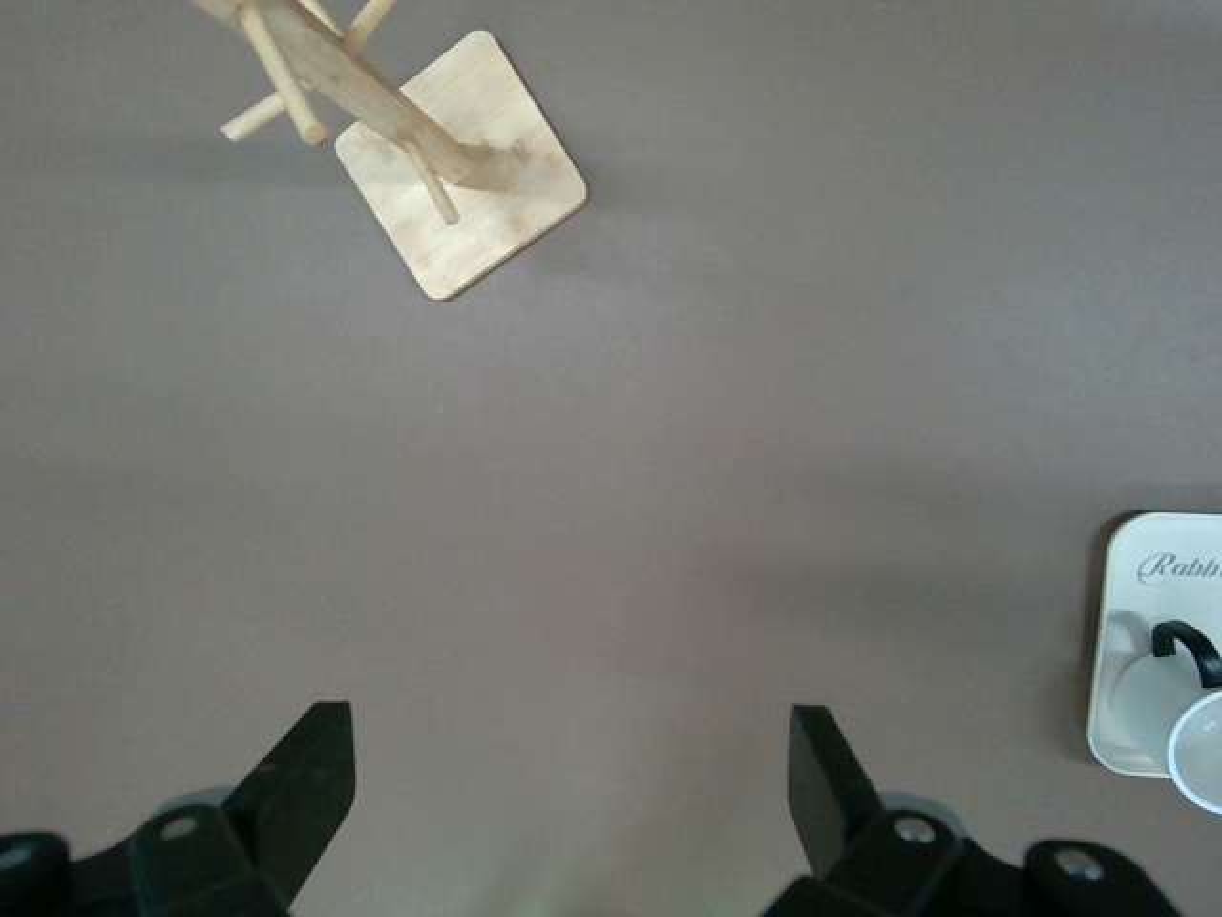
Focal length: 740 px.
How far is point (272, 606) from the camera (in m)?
0.689
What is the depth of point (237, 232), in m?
0.646
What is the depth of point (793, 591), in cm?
62.9
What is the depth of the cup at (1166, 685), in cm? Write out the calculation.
Actual size ≈ 11.3 cm
Edges: (1166, 621), (1166, 774)
Size in the image = 774 - 621 = 153 px
Distance from the camera = focal length * actual size / size in the image = 740 * 11.3 / 153 = 54.7 cm
